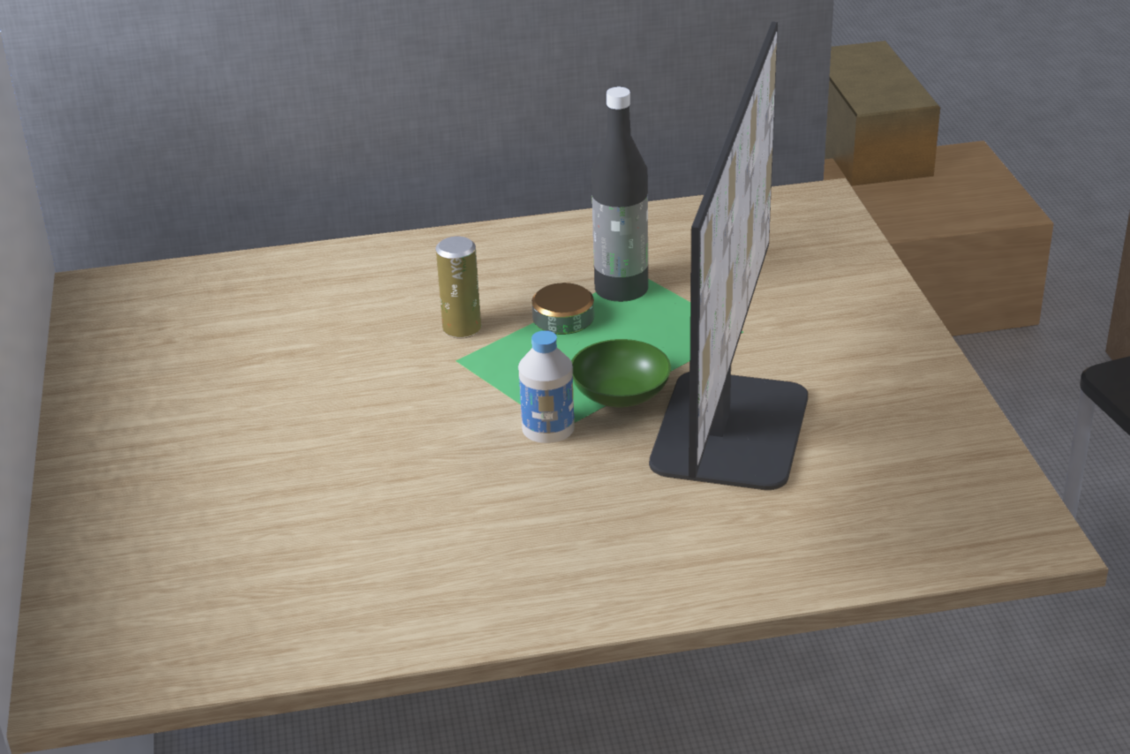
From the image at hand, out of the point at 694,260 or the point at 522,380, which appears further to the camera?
the point at 522,380

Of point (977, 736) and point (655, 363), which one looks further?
point (977, 736)

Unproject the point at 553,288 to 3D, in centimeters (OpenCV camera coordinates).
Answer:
(-1.6, -12.2, 241.5)

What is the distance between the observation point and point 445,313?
236.6 cm

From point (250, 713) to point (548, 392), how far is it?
542mm

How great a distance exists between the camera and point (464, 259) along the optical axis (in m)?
2.31

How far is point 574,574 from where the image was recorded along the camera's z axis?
198.0cm

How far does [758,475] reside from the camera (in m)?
2.10

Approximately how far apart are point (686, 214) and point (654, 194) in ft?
0.66

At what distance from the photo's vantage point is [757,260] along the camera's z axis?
221.5cm

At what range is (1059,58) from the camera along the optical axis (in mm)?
5085

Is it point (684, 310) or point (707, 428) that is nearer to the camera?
point (707, 428)

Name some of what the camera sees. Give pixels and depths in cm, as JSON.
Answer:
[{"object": "bottle", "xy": [620, 208], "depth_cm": 236.2}, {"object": "can", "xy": [562, 308], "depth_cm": 237.1}]

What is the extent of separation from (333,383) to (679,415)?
46.0 centimetres

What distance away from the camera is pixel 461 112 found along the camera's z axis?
2.69 m

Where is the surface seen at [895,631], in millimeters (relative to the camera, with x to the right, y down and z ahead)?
(592, 456, 3149)

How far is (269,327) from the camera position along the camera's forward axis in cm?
242.1

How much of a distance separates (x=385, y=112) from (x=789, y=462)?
92.0cm
